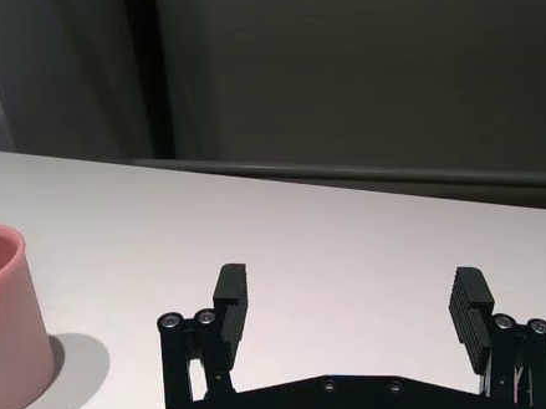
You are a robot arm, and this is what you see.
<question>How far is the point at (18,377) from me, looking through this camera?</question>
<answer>Roughly 25.8 cm.</answer>
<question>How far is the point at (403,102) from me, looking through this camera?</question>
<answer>Roughly 88.4 cm.</answer>
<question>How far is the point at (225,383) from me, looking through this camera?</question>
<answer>Roughly 13.0 cm.</answer>
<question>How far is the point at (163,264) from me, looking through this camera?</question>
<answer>Roughly 37.6 cm.</answer>
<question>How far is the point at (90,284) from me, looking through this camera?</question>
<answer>Roughly 35.9 cm.</answer>
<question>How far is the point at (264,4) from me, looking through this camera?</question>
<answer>Roughly 85.2 cm.</answer>
